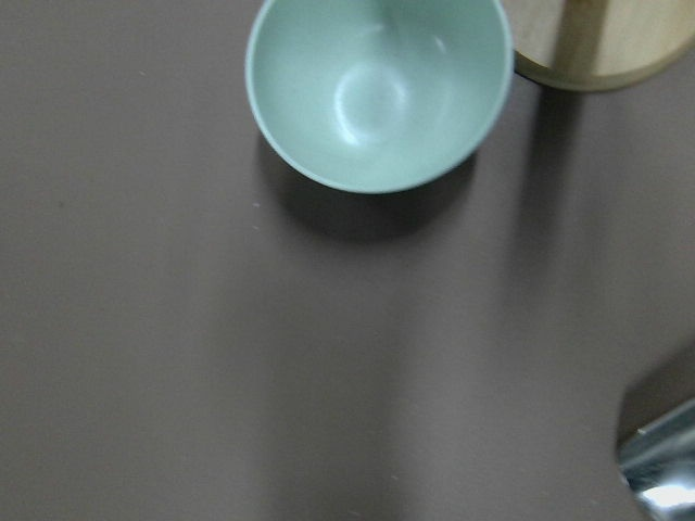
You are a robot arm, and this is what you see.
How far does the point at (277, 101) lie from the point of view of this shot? I'd say 28.4 cm.
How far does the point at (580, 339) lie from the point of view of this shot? I'd say 29.3 cm.
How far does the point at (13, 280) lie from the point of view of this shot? I'd say 33.3 cm.
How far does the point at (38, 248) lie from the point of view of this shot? I'd say 33.2 cm.
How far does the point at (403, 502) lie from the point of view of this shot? I'd say 30.1 cm.
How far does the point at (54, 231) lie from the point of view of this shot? I'd say 33.1 cm.
